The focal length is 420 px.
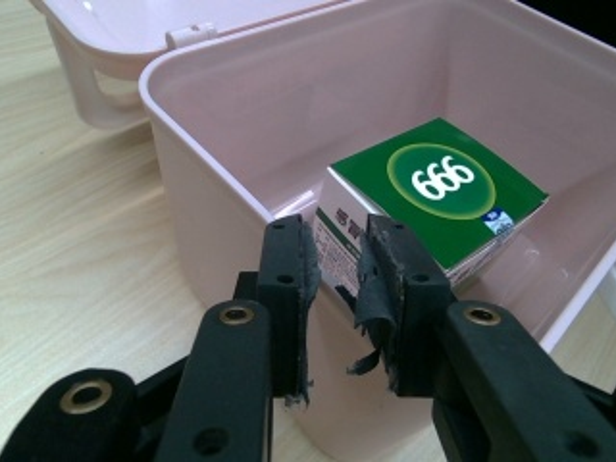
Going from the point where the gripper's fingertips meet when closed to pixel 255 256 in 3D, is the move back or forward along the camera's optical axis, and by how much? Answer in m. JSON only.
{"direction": "forward", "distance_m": 0.020}

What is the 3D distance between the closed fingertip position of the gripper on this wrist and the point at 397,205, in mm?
84

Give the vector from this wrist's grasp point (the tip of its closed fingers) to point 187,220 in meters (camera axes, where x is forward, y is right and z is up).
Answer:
(0.067, -0.060, 0.012)

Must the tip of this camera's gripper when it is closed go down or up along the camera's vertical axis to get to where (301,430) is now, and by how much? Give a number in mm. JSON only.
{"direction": "down", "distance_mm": 87}

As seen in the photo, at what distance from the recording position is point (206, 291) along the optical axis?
0.695 feet

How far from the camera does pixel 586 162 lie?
0.242m

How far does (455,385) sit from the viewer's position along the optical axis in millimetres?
69

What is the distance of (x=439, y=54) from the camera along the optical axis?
269 millimetres

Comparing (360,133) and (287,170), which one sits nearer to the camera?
(287,170)

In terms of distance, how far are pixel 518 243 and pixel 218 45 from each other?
22.9cm

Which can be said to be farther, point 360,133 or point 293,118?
point 360,133

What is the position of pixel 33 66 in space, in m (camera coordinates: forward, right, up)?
(0.346, -0.232, 0.139)

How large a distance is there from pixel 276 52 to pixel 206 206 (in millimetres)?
91

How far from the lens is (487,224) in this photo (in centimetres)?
18.9

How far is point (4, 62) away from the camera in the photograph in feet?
1.129

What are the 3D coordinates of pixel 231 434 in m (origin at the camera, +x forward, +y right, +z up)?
(0.048, -0.009, -0.023)

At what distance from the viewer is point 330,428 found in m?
0.170

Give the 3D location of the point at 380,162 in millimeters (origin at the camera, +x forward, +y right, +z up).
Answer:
(206, 35, 34)

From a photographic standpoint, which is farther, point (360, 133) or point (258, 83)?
point (360, 133)

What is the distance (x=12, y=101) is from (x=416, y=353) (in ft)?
1.195

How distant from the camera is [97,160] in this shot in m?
0.288

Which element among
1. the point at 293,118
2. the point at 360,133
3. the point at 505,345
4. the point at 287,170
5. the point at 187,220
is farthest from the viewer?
the point at 360,133

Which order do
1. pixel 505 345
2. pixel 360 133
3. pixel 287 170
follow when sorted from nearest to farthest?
pixel 505 345, pixel 287 170, pixel 360 133

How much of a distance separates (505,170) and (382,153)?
6.2 centimetres

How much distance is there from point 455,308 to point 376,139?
9.24 inches

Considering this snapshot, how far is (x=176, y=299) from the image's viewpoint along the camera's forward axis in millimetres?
231
